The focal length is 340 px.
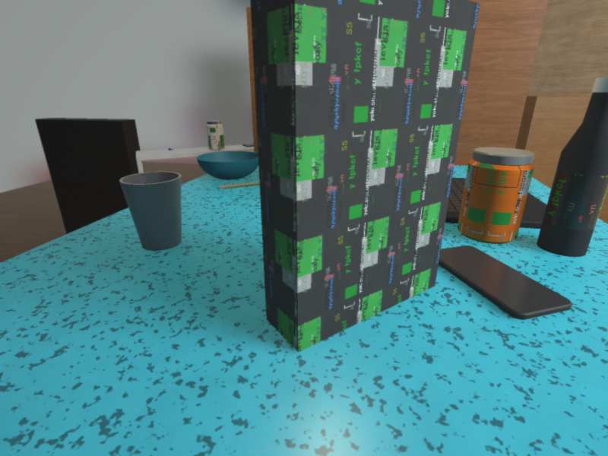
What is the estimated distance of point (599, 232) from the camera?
1.855 feet

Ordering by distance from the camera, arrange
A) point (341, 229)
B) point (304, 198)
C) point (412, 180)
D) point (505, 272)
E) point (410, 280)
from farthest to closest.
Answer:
point (505, 272)
point (410, 280)
point (412, 180)
point (341, 229)
point (304, 198)

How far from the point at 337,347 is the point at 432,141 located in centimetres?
21.0

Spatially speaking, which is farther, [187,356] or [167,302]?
[167,302]

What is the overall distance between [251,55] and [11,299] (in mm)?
1080

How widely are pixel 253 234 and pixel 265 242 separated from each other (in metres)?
0.252

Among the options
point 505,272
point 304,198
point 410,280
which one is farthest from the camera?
point 505,272

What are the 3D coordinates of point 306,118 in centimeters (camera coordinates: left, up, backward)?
(-0.2, 7.5, -23.6)

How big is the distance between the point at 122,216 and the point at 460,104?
1.921 feet

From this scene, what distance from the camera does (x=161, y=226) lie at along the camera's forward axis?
19.18 inches

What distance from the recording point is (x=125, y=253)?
1.620 ft

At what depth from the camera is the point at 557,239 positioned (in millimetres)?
483

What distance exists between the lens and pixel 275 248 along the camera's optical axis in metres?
0.298

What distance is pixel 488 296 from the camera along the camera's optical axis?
0.378 m

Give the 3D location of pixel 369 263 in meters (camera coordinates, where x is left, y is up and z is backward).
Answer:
(-0.062, -0.033, -0.324)

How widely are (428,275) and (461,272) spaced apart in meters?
0.061

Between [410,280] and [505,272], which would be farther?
[505,272]

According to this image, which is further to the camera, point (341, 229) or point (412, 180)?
point (412, 180)

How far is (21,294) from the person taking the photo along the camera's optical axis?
39.4 cm

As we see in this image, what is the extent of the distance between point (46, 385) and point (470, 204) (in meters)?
0.545

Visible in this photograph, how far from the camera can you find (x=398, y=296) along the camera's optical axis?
0.369 metres

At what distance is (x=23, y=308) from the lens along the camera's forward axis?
1.205ft

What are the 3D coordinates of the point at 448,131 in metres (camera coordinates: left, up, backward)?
(-0.139, 0.093, -0.332)
